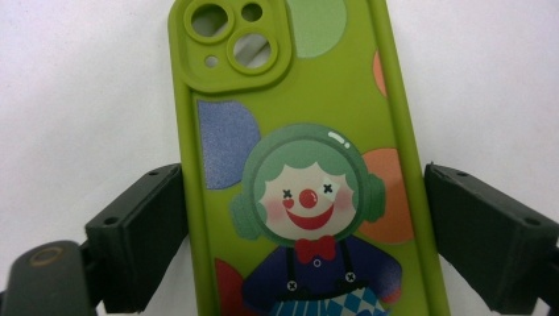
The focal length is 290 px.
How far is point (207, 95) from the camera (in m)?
0.089
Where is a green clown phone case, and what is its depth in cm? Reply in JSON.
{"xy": [313, 244], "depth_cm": 8.2}
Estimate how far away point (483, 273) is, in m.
0.065
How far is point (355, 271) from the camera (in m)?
0.081
